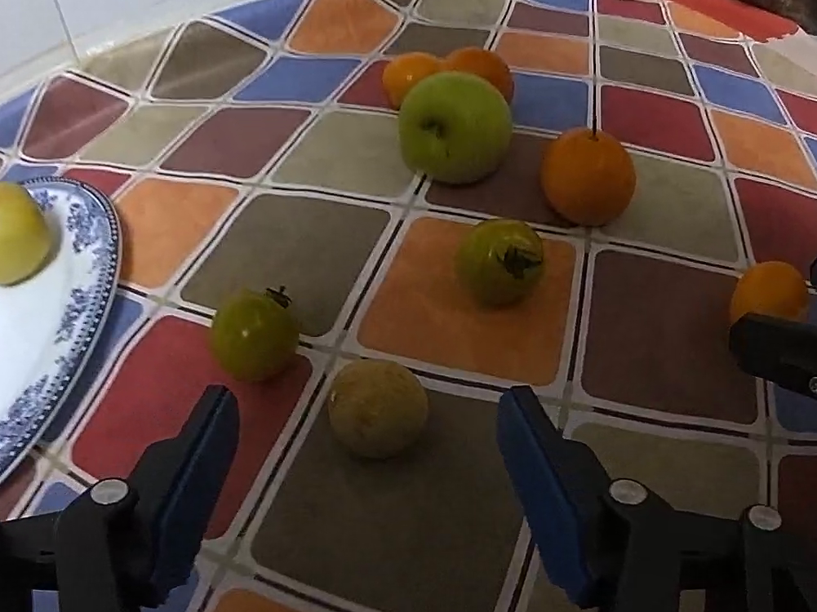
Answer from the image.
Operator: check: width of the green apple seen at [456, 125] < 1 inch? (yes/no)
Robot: no
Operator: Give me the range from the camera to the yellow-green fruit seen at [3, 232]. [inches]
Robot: 7.2 inches
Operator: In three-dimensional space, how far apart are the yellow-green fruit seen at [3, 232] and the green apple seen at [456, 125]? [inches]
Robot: 8.0 inches
